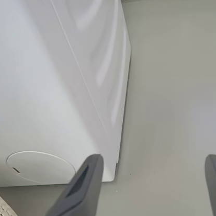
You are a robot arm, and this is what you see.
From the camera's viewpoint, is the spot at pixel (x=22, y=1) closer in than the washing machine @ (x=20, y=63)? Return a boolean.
true
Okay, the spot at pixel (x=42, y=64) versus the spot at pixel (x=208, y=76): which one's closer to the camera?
Of the spot at pixel (x=42, y=64) and the spot at pixel (x=208, y=76), nearest the camera position is the spot at pixel (x=42, y=64).
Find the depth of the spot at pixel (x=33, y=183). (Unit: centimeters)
Seen from the camera, the spot at pixel (x=33, y=183) lies at a depth of 47.1 cm.
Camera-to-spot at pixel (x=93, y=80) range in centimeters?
The scene depth at the spot at pixel (x=93, y=80) is 37.4 cm.
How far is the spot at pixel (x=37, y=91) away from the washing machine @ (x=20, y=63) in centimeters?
The segment joining the spot at pixel (x=37, y=91) and the washing machine @ (x=20, y=63) has a length of 3.8 cm.
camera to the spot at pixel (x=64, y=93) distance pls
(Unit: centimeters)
The spot at pixel (x=64, y=93) appears at a camera distance of 29.0 cm.
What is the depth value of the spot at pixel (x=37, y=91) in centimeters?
The image puts the spot at pixel (x=37, y=91) at a depth of 28.9 cm.
